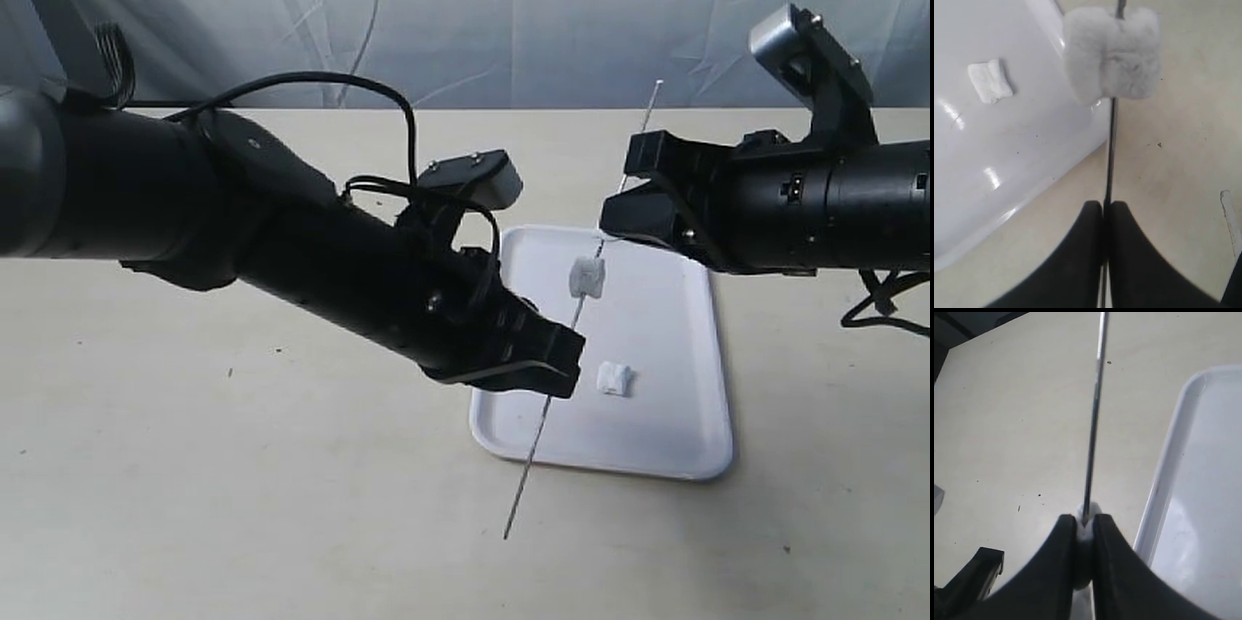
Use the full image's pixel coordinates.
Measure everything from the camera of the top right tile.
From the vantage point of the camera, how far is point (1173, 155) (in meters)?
0.324

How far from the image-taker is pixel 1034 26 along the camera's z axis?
25.8cm

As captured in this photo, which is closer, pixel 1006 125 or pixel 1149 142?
pixel 1006 125

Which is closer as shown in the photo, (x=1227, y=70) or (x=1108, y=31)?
(x=1108, y=31)

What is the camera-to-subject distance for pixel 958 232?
0.201m

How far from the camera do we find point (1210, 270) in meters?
0.322

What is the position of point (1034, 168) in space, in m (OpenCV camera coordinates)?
(-0.039, 0.011, 0.236)

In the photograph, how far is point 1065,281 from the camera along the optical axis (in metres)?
0.069

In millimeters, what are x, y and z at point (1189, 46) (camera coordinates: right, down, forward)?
(121, -128, 375)

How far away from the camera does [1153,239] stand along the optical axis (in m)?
0.289

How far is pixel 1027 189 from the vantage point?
227mm

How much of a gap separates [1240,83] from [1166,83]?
5.94 inches

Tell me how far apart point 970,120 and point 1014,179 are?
0.049 meters

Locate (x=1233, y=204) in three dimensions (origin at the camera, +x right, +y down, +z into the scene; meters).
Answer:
(0.166, 0.057, 0.363)

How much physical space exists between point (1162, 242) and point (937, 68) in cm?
22.9

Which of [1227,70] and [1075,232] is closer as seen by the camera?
[1075,232]

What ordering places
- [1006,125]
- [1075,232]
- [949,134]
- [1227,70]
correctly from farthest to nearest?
1. [1227,70]
2. [1006,125]
3. [949,134]
4. [1075,232]

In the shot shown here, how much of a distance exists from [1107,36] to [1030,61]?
0.169 m

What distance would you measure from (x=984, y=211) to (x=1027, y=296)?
0.158m

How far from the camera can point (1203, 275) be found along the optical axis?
316 millimetres

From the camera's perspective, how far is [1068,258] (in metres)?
0.080

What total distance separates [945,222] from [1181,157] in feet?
0.741

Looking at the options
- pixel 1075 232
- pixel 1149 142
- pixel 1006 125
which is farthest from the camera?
pixel 1149 142
